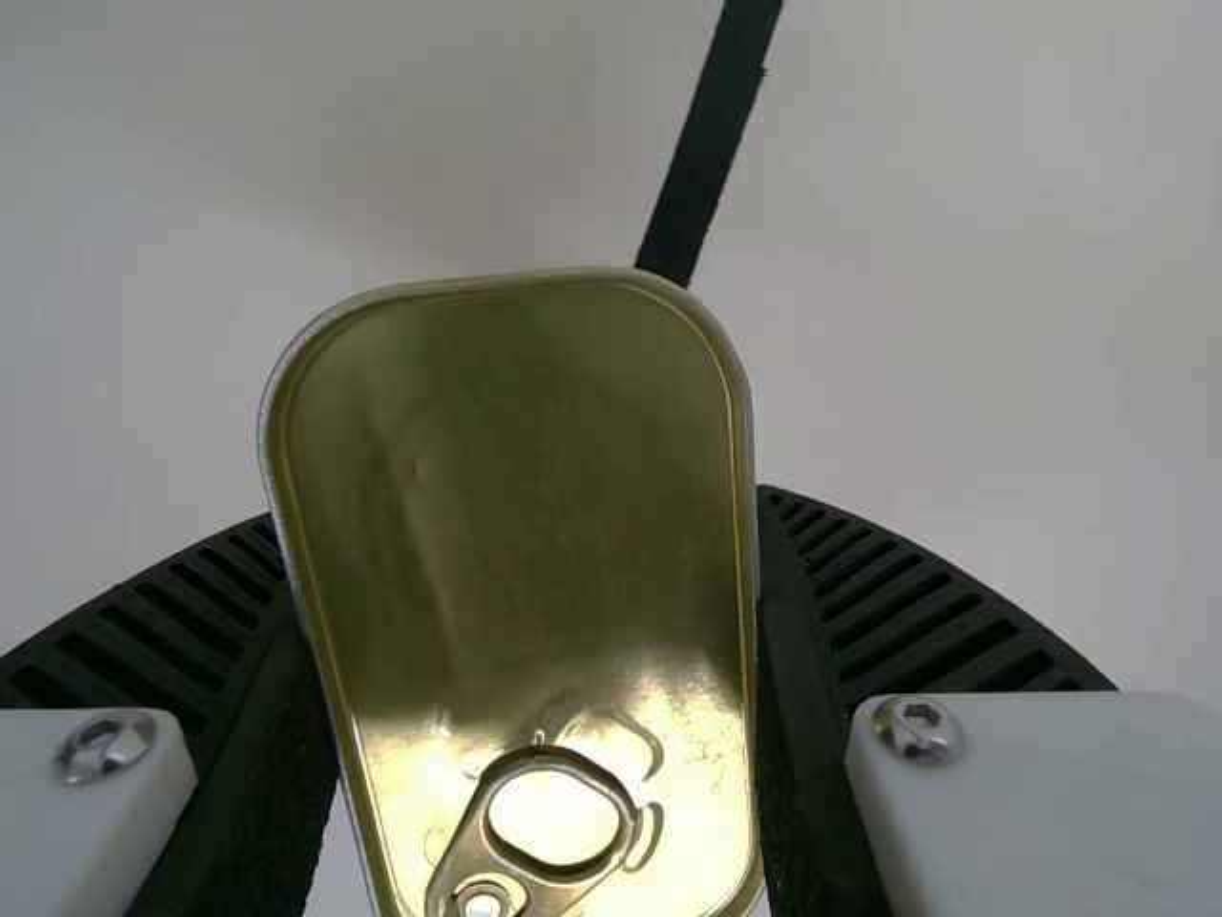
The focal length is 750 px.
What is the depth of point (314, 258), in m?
0.220
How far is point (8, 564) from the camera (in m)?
0.213
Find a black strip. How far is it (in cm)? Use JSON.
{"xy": [716, 144], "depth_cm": 23.9}
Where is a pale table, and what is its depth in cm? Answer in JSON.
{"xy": [342, 172], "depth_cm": 22.0}
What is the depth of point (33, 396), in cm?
21.0
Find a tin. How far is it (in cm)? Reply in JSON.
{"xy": [518, 497], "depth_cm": 8.9}
